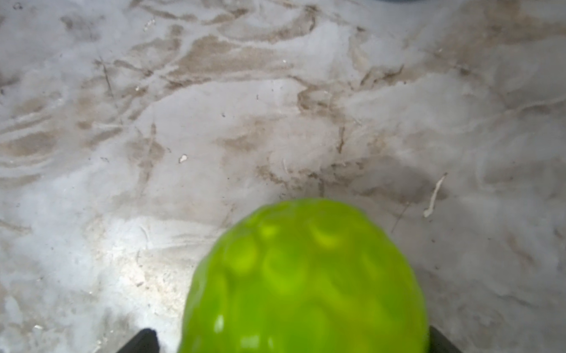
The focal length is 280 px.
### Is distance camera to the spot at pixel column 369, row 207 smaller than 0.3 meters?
Yes

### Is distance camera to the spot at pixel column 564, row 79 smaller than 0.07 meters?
No

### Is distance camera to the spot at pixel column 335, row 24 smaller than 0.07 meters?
No

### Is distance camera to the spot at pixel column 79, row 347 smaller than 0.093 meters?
No

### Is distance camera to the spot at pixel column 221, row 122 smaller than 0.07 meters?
No

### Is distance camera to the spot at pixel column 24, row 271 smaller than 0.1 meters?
No

